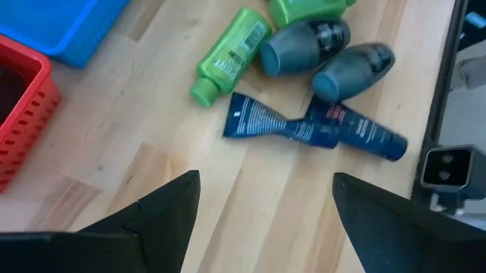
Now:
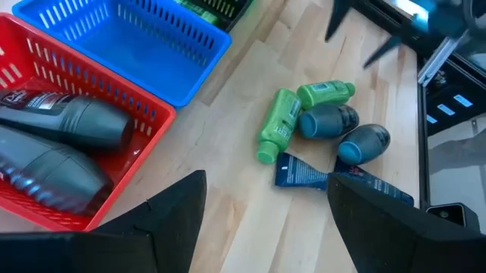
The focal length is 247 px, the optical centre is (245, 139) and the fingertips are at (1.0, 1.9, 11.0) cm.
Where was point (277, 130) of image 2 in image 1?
[218, 64]
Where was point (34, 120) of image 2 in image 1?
out of view
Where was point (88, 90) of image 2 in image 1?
out of view
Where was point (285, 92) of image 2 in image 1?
[248, 13]
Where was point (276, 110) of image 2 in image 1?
[226, 38]
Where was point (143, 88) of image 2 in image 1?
[6, 35]
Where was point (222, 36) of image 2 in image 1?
out of view
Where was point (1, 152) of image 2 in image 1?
out of view
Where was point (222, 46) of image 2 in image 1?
out of view
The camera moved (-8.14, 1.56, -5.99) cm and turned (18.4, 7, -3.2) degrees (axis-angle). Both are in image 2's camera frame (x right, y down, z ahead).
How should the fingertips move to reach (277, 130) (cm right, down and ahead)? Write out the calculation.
Same point in image 1: (218, 64)
Lens distortion: small
Corrected for the turn = (218, 64) rotated by (-18.4, -7, 3.2) degrees = (191, 143)
Shift in x = 191 - 277 = -86 px
Pixels from centre = 191 - 245 = -54 px
Depth = (focal length × move right - pixels from centre × move ahead) / shift = (247 × (-8.14) - (-54) × (-5.99)) / (-86) = (-2010.58 - 323.46) / (-86) = -2334.04 / (-86) = 27.1 cm
Right of the camera = (x - centre x) × depth / focal length = (277 - 245) × 27.1 / 247 = 3.5 cm
Down from the camera = (y - centre y) × depth / focal length = (130 - 139) × 27.1 / 247 = -1.0 cm
From the fingertips = (right, down, depth) - fingertips = (3.5, -1.0, 27.1) - (1.0, 1.9, 11.0) = (2.5, -2.9, 16.1) cm
Between the fingers? no
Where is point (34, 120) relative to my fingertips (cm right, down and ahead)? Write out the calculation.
Same point in image 1: out of view, so can't triangulate
Depth by eye ≈ 17.8 cm
Right of the camera ≈ -15.4 cm
Down from the camera ≈ -1.3 cm
From the fingertips = (right, down, depth) - fingertips = (-15.4, -1.3, 17.8) - (1.0, 1.9, 11.0) = (-16.4, -3.2, 6.8) cm
Between the fingers? no
